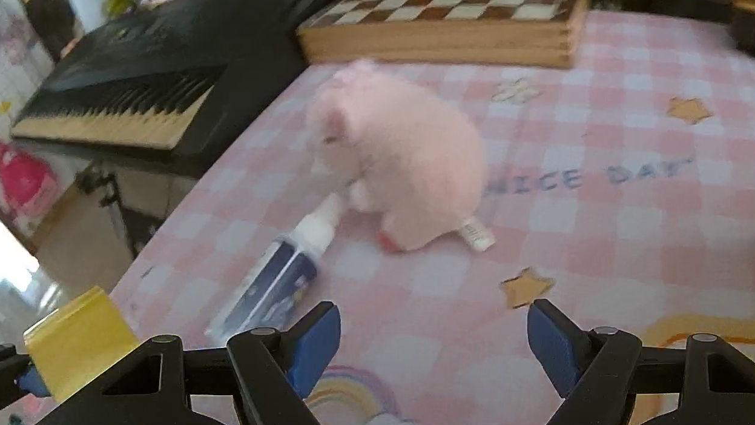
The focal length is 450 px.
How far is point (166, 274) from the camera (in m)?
0.289
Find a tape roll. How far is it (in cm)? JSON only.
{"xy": [74, 343], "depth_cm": 11.7}
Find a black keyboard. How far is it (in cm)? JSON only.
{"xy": [168, 61], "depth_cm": 53.5}
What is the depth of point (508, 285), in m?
0.233
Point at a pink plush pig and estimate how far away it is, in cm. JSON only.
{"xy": [401, 158], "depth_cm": 22.3}
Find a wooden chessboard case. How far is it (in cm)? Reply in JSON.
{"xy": [452, 16], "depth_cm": 38.3}
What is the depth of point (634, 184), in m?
0.265
